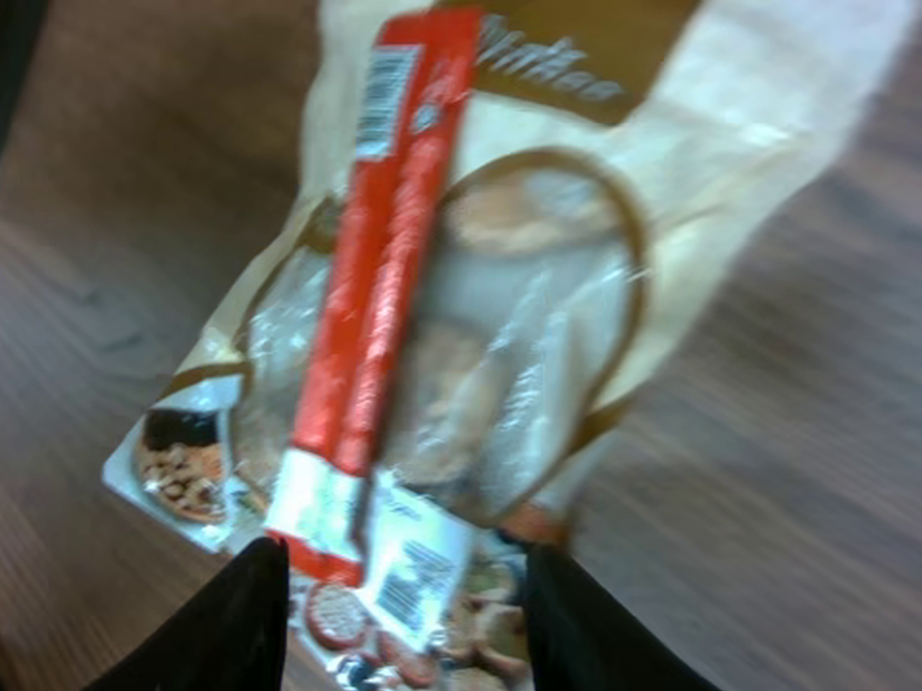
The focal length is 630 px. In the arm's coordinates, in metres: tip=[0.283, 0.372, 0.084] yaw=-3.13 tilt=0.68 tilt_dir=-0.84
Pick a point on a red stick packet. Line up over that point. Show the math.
Red stick packet: pixel (420, 76)
Going straight down, the gripper lands at: (552, 494)
Offset right in the picture ≈ -0.030 m
Offset up in the picture ≈ 0.111 m
Picture right, in the arm's axes = (cos(yaw), sin(yaw)) = (cos(-3.13), sin(-3.13)) = (-1.000, -0.012)
Picture up, in the arm's axes = (-sin(yaw), cos(yaw)) = (0.012, -1.000)
Move = offset right · picture right + offset up · picture up = -0.030 · (-1.000, -0.012) + 0.111 · (0.012, -1.000) = (0.031, -0.111) m
Target = tip + move = (0.283, 0.372) + (0.031, -0.111) = (0.314, 0.261) m
Distance to move = √(0.031² + (-0.111)²) = 0.115 m
Already lined up (within 0.02 m)? 0.115 ≥ 0.02, so no
